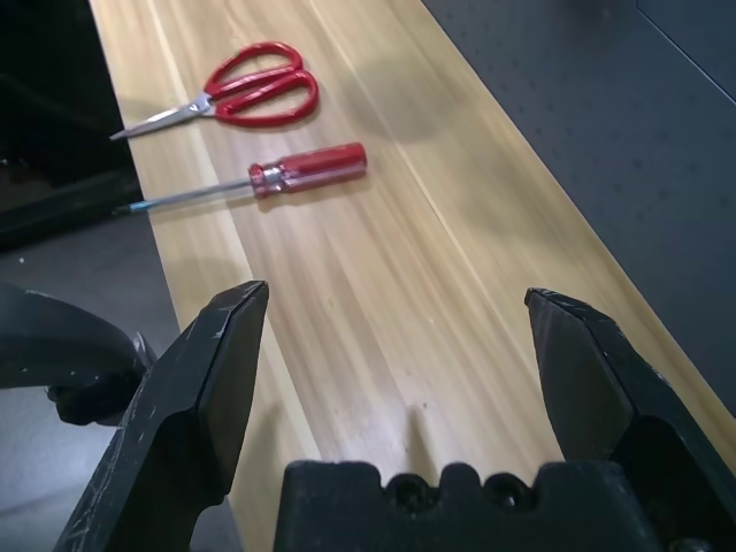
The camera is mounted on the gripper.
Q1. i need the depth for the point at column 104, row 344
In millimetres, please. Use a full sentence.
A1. Along the camera's viewing axis, the point at column 104, row 344 is 467 millimetres out.

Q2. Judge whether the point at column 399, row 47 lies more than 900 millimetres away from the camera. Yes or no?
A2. no

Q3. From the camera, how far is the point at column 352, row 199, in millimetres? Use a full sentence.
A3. From the viewpoint of this photo, the point at column 352, row 199 is 331 millimetres away.

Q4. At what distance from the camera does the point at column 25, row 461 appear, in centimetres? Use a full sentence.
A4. The distance between the lens and the point at column 25, row 461 is 81.3 centimetres.

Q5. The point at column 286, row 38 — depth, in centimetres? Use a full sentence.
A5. The range from the camera to the point at column 286, row 38 is 40.9 centimetres.

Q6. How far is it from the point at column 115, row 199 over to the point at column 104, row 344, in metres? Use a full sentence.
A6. Going straight from the point at column 115, row 199 to the point at column 104, row 344 covers 0.604 metres.

